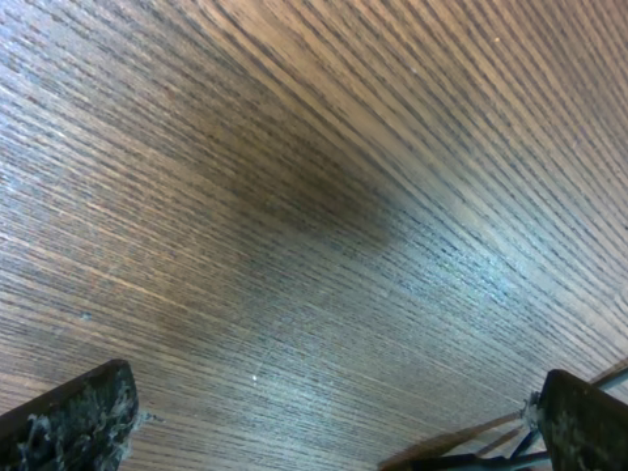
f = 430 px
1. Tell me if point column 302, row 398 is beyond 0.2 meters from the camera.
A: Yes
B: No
B: No
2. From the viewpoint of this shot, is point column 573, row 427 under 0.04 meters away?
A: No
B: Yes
A: No
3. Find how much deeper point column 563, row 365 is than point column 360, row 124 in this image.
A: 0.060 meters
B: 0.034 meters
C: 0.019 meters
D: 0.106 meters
A: 0.060 meters
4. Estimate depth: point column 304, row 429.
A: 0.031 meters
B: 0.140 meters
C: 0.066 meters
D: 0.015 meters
B: 0.140 meters
